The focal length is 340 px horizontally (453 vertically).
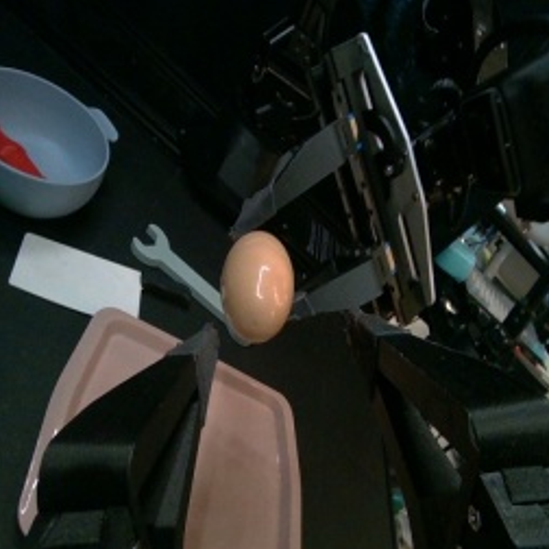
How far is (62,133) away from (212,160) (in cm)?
16.8

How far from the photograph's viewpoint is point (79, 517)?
6.8 centimetres

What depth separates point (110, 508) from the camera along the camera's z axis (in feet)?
0.225

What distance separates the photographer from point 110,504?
2.70 inches

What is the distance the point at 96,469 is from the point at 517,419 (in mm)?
89

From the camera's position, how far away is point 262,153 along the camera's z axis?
44.1 cm

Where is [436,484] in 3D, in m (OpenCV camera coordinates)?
(0.049, 0.048, 0.101)

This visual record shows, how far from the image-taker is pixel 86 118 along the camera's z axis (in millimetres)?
347

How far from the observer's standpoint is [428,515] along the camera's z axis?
3.86 inches

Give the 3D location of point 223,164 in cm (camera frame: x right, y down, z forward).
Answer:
(-6.6, -10.7, 44.5)

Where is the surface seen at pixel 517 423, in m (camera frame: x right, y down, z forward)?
(0.052, 0.024, 0.072)

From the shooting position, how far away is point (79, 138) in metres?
0.351

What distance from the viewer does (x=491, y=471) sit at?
2.77 inches

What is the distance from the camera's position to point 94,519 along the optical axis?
0.068 meters
